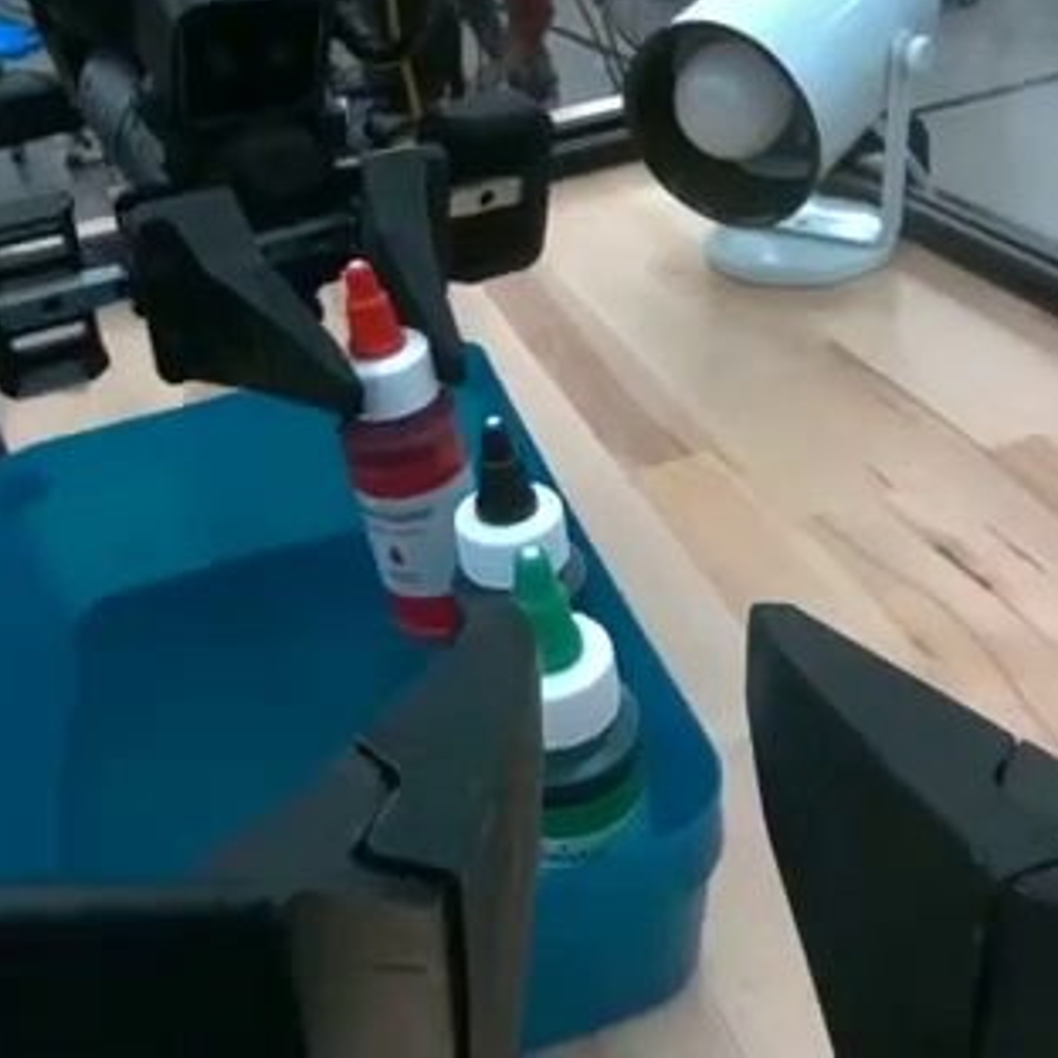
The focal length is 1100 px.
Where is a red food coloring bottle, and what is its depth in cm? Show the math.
Pixel: (405, 442)
Edge pixels: (352, 463), (460, 436)
Apparent size = sqrt((460 - 352)^2 + (463 - 436)^2) = 111 px
Real size ≈ 3.1 cm
Distance = focal length * real size / apparent size = 1100 * 3.1 / 111 = 30.7 cm
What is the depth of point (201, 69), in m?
0.313
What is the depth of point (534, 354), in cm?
56.6
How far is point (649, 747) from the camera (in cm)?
25.7
